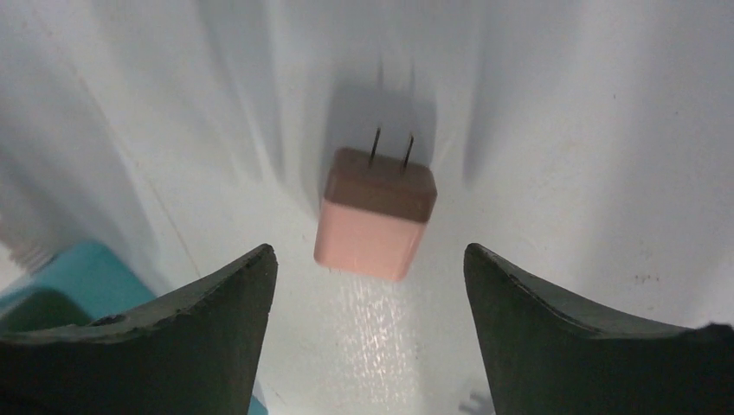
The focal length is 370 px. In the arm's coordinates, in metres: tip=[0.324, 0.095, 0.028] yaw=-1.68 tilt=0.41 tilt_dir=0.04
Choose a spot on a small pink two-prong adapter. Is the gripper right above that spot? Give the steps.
Small pink two-prong adapter: pixel (381, 194)
Spot straight below the gripper: (368, 252)
Gap right in the picture ≈ 0.006 m
Gap up in the picture ≈ 0.028 m
Picture right, in the arm's axes = (cos(yaw), sin(yaw)) = (cos(-1.68), sin(-1.68)) = (-0.109, -0.994)
Picture up, in the arm's axes = (-sin(yaw), cos(yaw)) = (0.994, -0.109)
Move = gap right × picture right + gap up × picture up = 0.006 × (-0.109, -0.994) + 0.028 × (0.994, -0.109) = (0.027, -0.009) m
New position = tip + move = (0.324, 0.095) + (0.027, -0.009) = (0.351, 0.086) m
Length of the move = √(0.027² + (-0.009)²) = 0.028 m
Lined up (within 0.02 m)? 0.028 ≥ 0.02, so no
